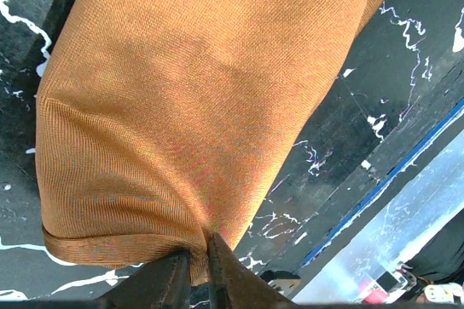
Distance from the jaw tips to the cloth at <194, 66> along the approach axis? Approximately 1.4 cm.
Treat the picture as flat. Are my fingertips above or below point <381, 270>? Above.
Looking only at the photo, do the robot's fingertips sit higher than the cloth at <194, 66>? No.
